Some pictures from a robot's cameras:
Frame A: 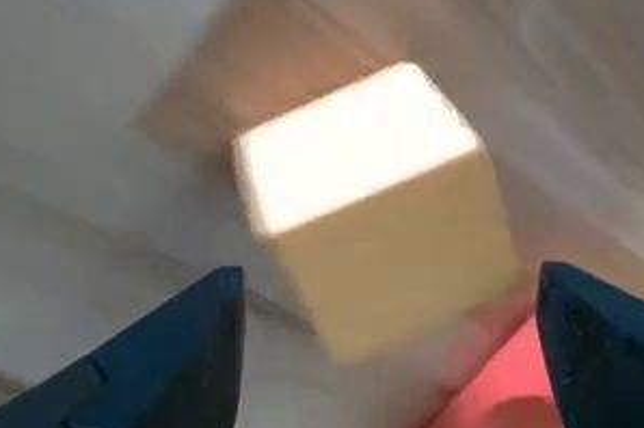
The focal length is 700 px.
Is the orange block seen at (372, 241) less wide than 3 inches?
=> yes
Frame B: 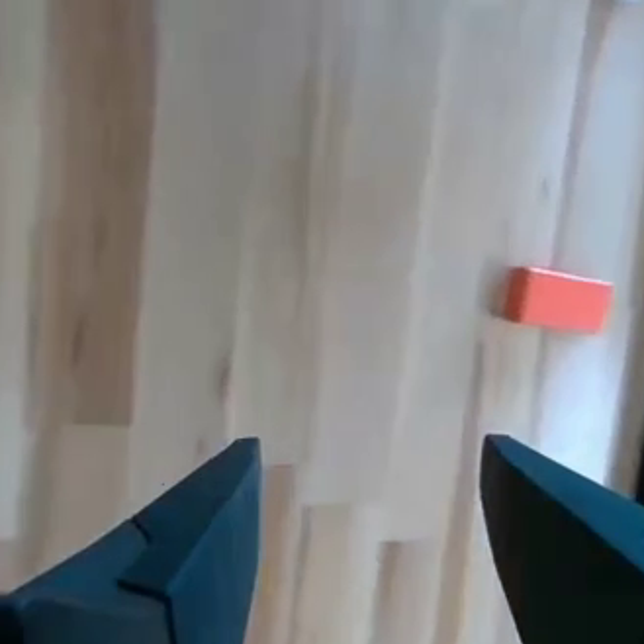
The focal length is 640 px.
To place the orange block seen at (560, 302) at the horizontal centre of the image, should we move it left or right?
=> left
